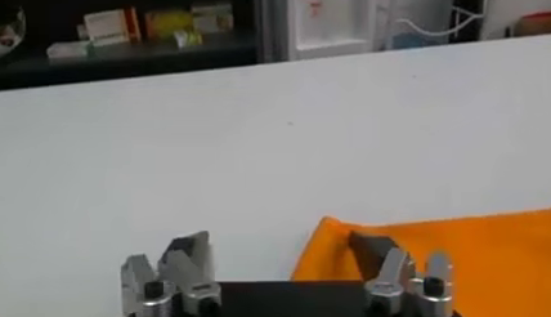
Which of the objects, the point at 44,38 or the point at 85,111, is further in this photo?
the point at 44,38

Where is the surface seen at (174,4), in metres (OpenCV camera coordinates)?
(-0.378, -0.574, 1.542)

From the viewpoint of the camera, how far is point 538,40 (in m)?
0.45

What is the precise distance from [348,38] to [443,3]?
1.993ft

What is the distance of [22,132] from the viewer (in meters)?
0.34

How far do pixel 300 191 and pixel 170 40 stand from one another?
1.34 m

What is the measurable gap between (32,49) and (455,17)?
1.62 meters

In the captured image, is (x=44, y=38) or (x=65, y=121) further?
(x=44, y=38)

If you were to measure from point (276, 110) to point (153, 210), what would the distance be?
140mm

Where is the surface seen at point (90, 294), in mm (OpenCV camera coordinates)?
(-92, 67, 208)

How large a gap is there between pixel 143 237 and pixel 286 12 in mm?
1200

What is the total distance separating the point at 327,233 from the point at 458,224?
0.238 feet

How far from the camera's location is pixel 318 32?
1.38 meters

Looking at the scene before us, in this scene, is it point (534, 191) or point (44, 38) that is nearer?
point (534, 191)

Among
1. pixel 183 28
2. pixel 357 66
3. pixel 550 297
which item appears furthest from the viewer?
pixel 183 28

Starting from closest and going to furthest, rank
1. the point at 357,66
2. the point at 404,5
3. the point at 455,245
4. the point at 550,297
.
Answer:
the point at 550,297
the point at 455,245
the point at 357,66
the point at 404,5

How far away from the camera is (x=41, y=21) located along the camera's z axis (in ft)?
4.89

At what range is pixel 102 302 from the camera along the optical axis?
0.670 ft

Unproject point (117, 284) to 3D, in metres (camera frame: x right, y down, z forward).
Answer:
(-0.080, 0.063, 0.213)

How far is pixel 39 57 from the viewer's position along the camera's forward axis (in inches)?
54.79

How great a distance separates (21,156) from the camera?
0.31 meters

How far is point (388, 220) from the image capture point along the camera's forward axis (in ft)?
0.80

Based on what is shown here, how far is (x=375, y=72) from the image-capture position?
1.318 feet
